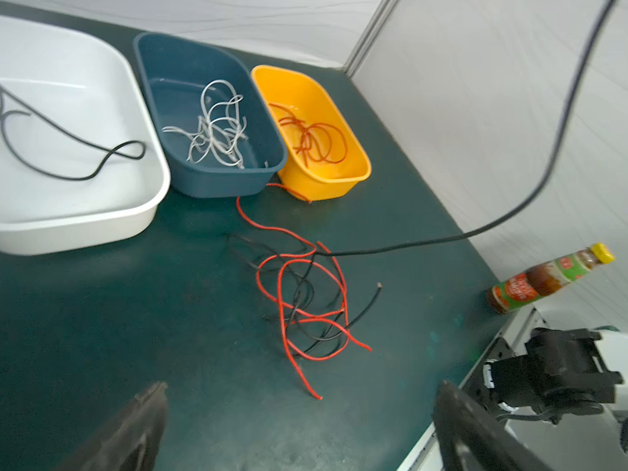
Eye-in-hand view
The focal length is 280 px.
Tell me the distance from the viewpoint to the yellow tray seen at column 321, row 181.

40.6 cm

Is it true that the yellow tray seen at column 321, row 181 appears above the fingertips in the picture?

Yes

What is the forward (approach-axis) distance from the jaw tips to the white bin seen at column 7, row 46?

29.7 cm

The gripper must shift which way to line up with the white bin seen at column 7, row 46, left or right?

Left

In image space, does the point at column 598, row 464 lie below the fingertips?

Yes

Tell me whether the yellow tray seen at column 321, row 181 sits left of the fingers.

No

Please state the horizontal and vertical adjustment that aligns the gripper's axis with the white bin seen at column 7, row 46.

30.7 cm to the left / 12.9 cm up

